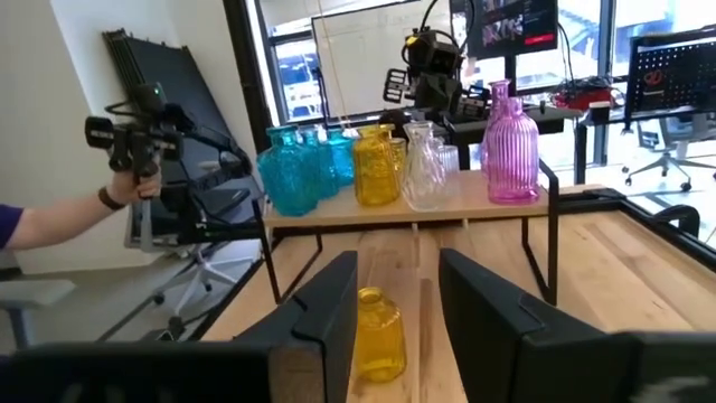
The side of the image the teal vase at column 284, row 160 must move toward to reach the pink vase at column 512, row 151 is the right.
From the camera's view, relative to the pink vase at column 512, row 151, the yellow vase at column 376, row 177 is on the left.
